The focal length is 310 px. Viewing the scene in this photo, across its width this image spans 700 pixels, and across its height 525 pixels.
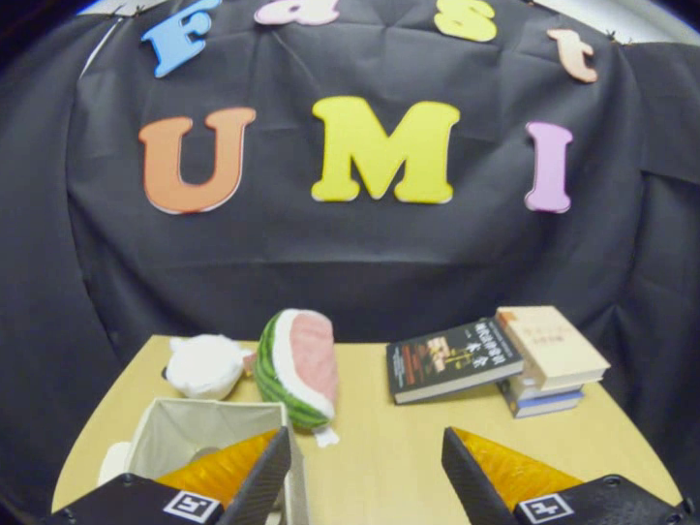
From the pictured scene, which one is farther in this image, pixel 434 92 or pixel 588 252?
pixel 588 252

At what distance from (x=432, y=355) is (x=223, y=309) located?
1.943 ft

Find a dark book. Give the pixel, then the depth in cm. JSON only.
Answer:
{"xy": [451, 358], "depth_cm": 56.1}

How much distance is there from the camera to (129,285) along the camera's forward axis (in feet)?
2.638

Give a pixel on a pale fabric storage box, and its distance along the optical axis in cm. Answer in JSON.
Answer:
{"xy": [205, 426], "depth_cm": 36.5}

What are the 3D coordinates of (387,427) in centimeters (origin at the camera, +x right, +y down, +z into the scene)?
(6.2, 33.3, 47.7)

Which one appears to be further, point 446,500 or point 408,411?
point 408,411

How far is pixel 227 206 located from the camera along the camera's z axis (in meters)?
0.763

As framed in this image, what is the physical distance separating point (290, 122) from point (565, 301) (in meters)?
1.036

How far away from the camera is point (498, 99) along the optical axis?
672 millimetres

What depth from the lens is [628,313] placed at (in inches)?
29.40

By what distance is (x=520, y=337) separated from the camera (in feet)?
1.812

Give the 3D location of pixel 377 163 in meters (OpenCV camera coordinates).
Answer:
(0.061, -0.283, 0.735)

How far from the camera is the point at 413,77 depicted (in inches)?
25.90

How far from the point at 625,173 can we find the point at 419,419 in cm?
110.1

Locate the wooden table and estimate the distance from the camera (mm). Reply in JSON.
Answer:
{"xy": [381, 514], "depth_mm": 288}

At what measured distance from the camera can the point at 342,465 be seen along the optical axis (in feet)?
1.278

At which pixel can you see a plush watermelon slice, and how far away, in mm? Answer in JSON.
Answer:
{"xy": [299, 368], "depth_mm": 476}

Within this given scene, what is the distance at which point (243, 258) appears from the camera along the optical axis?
80.2 centimetres

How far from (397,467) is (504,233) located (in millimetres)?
714

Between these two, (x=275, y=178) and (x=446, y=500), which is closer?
(x=446, y=500)
